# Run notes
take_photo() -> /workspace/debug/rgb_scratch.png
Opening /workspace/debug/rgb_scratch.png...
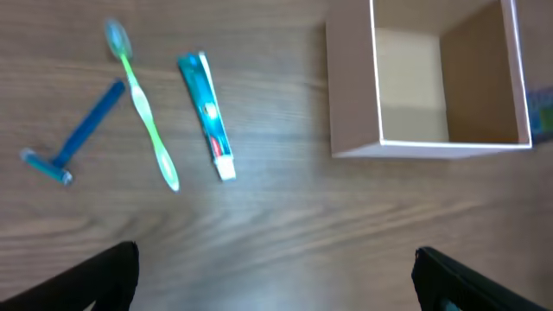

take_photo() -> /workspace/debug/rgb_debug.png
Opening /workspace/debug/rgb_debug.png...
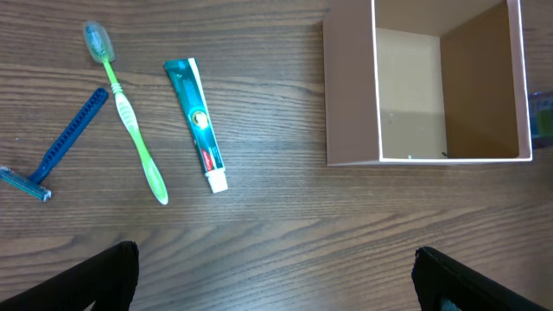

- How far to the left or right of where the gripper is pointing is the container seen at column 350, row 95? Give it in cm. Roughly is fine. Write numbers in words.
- right seven centimetres
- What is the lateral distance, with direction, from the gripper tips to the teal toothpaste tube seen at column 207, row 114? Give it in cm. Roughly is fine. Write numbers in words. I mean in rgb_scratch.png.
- left seven centimetres
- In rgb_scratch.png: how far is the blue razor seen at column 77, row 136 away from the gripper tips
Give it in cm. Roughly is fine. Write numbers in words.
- twenty-seven centimetres
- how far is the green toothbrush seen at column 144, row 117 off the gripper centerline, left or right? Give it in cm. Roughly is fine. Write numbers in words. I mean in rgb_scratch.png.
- left fourteen centimetres
